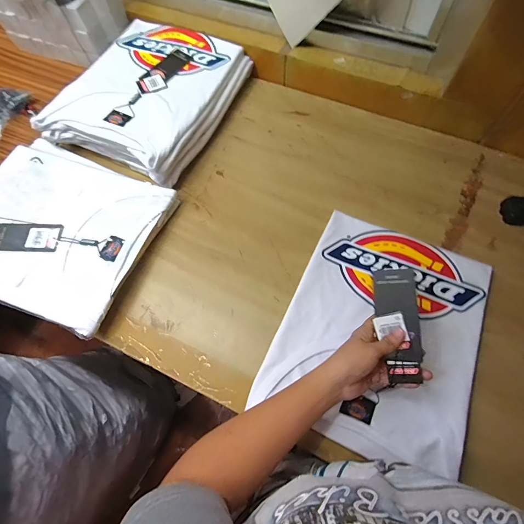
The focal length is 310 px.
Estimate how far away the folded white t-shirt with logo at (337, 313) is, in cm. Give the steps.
Opposite edges: (256, 373), (464, 447)
Actual span ≈ 31.4 cm
Apparent span = √((464 - 256)² + (447 - 373)²) = 221 px
Distance from the camera = focal length · actual span / apparent span = 310 · 31.4 / 221 = 44.0 cm
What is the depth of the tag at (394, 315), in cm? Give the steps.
Opposite edges: (390, 269), (404, 384)
Actual span ≈ 13.9 cm
Apparent span = √((404 - 390)² + (384 - 269)²) = 116 px
Distance from the camera = focal length · actual span / apparent span = 310 · 13.9 / 116 = 37.1 cm
